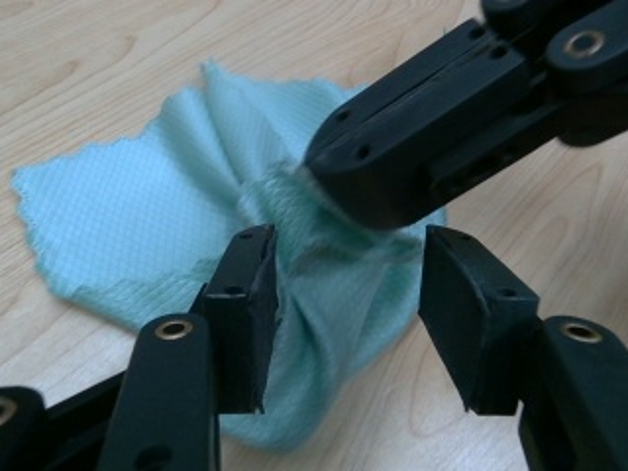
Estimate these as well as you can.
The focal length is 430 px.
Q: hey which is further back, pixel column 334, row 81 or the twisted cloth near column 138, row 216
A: pixel column 334, row 81
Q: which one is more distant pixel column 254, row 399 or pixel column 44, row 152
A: pixel column 44, row 152
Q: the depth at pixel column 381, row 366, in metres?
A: 0.15
